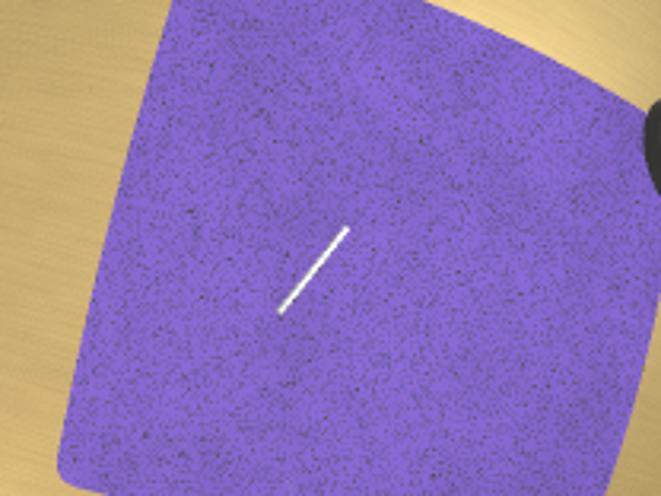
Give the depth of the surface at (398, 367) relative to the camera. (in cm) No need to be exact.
31 cm
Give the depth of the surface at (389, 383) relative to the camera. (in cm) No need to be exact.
31 cm
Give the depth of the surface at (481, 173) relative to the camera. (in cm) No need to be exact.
33 cm
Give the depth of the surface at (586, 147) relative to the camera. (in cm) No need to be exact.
36 cm
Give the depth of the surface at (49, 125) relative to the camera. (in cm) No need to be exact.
28 cm
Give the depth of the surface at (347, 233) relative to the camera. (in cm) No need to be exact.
31 cm
